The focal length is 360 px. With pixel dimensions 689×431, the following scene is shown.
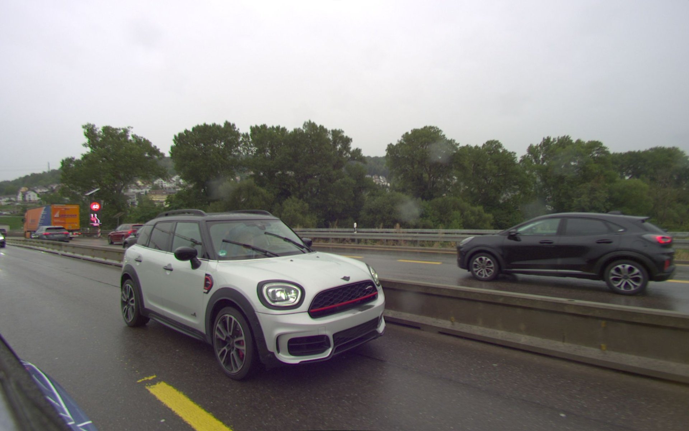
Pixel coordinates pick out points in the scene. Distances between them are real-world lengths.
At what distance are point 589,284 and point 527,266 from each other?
1.17 meters

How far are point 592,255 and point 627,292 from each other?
86 cm

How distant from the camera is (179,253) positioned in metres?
4.69

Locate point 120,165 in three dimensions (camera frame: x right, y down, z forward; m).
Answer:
(-45.05, -9.69, 73.55)

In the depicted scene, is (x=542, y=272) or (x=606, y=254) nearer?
(x=606, y=254)

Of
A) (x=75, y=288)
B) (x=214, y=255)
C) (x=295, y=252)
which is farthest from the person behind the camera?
(x=75, y=288)

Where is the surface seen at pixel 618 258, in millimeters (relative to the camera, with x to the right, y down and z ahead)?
(5196, 795, 6672)

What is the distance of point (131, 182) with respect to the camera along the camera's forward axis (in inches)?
3045

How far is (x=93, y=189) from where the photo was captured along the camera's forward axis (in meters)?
78.4

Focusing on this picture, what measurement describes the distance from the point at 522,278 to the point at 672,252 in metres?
2.48

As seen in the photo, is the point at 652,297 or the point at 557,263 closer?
the point at 652,297

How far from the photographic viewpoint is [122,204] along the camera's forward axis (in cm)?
7888

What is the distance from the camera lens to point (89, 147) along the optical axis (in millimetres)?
76428

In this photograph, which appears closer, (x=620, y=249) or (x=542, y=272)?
(x=620, y=249)

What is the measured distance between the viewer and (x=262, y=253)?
178 inches

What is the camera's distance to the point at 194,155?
77.1 metres

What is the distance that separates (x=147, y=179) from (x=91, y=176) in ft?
38.1

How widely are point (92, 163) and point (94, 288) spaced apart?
78.2m

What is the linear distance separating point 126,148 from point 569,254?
86371mm

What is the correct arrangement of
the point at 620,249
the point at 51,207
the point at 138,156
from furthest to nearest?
the point at 138,156, the point at 51,207, the point at 620,249

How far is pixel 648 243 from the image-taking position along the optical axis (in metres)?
6.40

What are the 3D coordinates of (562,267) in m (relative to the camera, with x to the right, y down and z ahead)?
(4.48, 1.04, 7.18)

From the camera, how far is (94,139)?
244 ft
